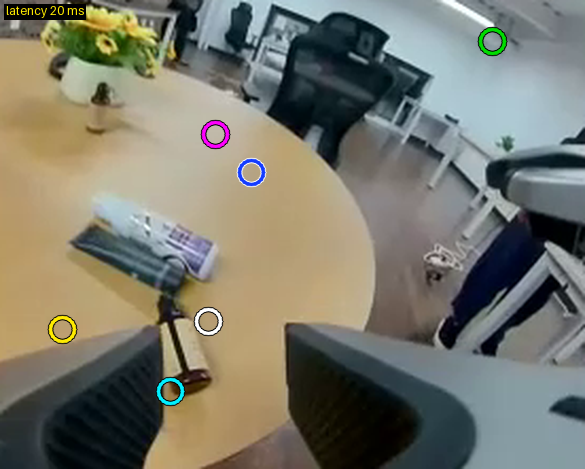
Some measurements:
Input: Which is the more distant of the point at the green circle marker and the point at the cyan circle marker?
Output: From the camera's viewpoint, the farther of the point at the green circle marker and the point at the cyan circle marker is the point at the green circle marker.
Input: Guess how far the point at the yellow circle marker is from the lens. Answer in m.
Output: Seen from the camera, the point at the yellow circle marker lies at a depth of 0.210m.
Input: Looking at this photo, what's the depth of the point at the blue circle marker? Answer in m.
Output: Measured from the camera, the point at the blue circle marker is 0.552m away.
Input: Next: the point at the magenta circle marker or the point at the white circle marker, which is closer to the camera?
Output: Between the point at the magenta circle marker and the point at the white circle marker, the lens is nearest to the point at the white circle marker.
